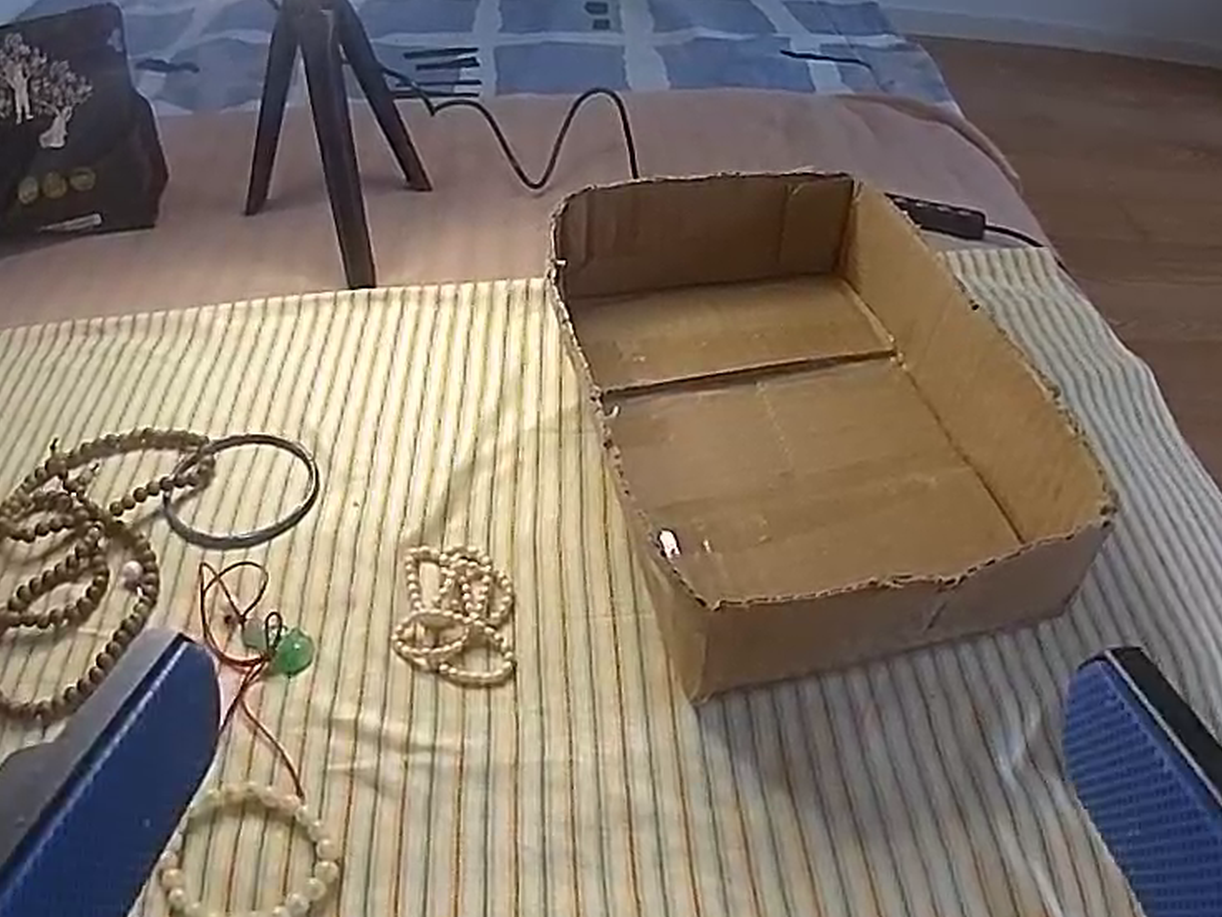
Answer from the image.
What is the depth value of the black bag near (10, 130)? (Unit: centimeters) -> 53.7 cm.
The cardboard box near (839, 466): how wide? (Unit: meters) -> 0.180 m.
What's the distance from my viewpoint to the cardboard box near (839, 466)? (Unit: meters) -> 0.436 m.
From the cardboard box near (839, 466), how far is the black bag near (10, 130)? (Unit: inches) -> 20.4 in.
